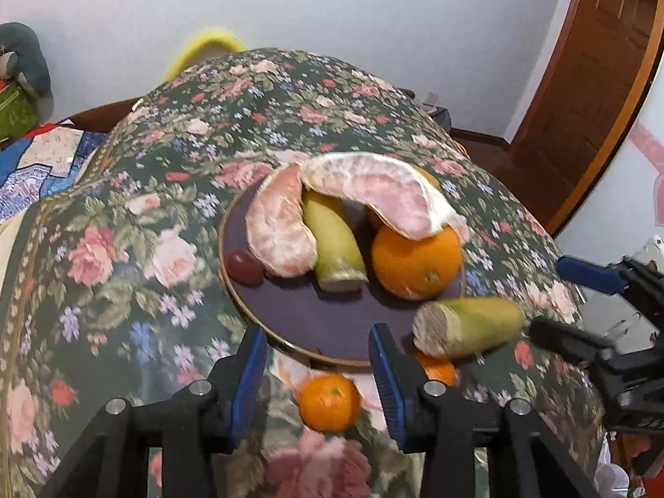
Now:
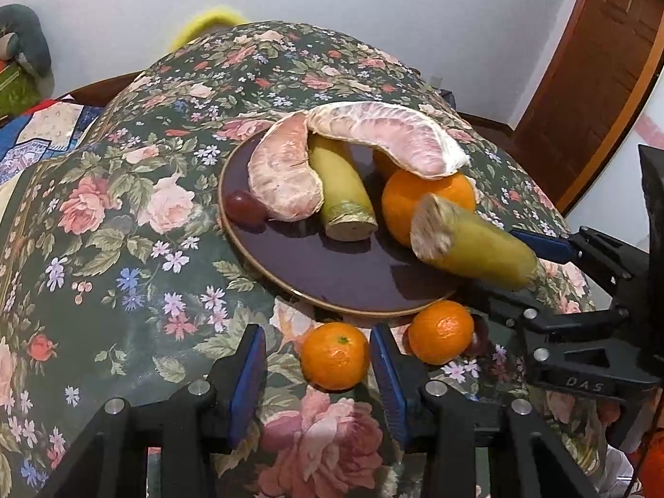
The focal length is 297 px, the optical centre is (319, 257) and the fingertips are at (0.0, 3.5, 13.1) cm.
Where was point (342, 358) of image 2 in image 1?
[334, 407]
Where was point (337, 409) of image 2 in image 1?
[330, 447]
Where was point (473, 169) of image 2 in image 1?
[463, 205]
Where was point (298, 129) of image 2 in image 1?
[293, 183]
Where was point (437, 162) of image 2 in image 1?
[423, 222]
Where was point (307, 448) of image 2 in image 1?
[305, 480]
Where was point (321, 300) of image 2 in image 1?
[316, 353]
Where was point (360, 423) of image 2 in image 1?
[350, 459]
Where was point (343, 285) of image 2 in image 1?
[336, 337]
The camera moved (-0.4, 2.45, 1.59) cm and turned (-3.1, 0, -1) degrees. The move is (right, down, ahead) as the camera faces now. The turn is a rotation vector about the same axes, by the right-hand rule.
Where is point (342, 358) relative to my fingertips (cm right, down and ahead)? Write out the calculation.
In image 1: (334, 407)
Lens distortion: too large to triangulate
Estimated depth ≈ 12.6 cm
Right of the camera ≈ 1.0 cm
Down from the camera ≈ 4.5 cm
From the fingertips = (right, down, depth) - fingertips = (1.0, 4.5, 12.6) - (0.0, 3.5, 13.1) = (1.0, 1.0, -0.5) cm
Between the fingers? yes
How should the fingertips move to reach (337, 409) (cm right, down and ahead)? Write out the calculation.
In image 1: (330, 447)
Lens distortion: too large to triangulate
Estimated depth ≈ 13.0 cm
Right of the camera ≈ 0.9 cm
Down from the camera ≈ 7.4 cm
From the fingertips = (right, down, depth) - fingertips = (0.9, 7.4, 13.0) - (0.0, 3.5, 13.1) = (0.9, 3.9, -0.1) cm
Between the fingers? no
